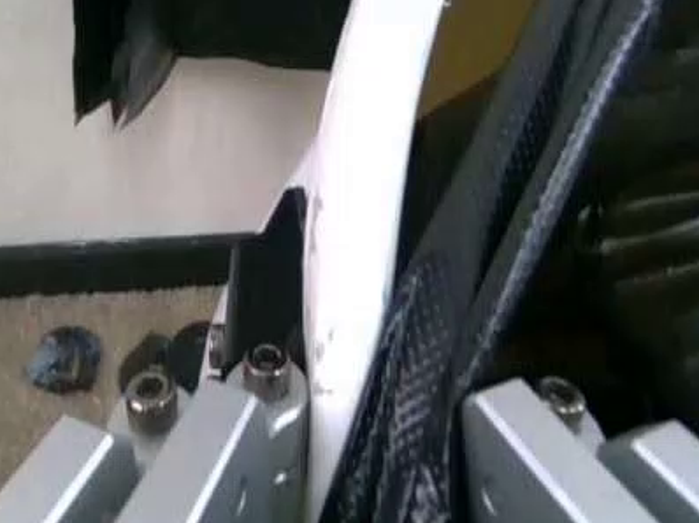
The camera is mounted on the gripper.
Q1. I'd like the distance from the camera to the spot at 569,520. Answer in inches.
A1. 2.8

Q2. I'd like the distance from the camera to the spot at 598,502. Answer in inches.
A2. 2.8

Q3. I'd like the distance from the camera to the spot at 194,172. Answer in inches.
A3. 18.7

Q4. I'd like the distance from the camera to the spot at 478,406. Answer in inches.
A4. 3.4

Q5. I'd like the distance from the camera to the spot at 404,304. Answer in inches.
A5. 3.5

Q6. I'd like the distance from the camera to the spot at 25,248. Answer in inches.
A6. 17.7

